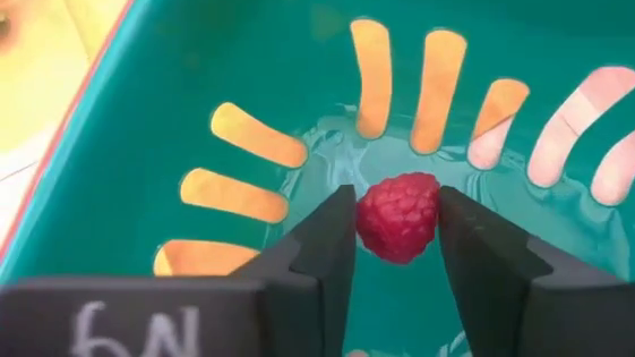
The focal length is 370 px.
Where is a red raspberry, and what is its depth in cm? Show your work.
Location: (397, 214)
Endpoints: (397, 176), (397, 264)
Size in the image = 264 - 176 = 88 px
Physical size: about 2.5 cm
Depth = focal length * physical size / size in the image = 370 * 2.5 / 88 = 10.5 cm
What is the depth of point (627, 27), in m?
0.10
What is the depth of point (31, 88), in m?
0.21
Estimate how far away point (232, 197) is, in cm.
15.3
